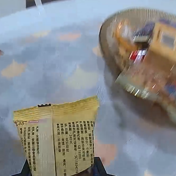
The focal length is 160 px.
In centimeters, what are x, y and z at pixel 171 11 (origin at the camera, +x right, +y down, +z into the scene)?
(30.7, -28.6, 48.6)

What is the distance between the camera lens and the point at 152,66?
201 mm

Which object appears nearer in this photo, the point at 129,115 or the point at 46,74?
the point at 129,115

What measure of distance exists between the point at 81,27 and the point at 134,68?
0.833 feet

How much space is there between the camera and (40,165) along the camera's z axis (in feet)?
0.300

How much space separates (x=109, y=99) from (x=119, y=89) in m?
0.028

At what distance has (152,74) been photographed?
196mm

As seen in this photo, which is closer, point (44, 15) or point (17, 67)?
point (17, 67)

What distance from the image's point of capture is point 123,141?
22.7 centimetres

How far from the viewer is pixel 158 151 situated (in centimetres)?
21.5

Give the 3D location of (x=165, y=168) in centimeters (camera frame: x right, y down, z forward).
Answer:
(11.9, 10.9, 19.8)

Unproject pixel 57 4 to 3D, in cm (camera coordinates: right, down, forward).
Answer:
(-9.4, -30.5, 52.2)

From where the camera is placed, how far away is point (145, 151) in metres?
0.216

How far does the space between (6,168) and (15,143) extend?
0.043 metres

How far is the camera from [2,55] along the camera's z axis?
35.5 centimetres

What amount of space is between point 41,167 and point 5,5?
786mm

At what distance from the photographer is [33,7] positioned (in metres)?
0.530

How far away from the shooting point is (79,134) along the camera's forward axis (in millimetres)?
104

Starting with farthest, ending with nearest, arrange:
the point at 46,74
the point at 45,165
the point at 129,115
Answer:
1. the point at 46,74
2. the point at 129,115
3. the point at 45,165

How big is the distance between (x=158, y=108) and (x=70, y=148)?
0.678ft

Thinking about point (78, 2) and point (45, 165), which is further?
point (78, 2)

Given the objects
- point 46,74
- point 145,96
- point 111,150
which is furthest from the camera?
point 46,74

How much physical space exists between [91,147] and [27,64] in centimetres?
27.6
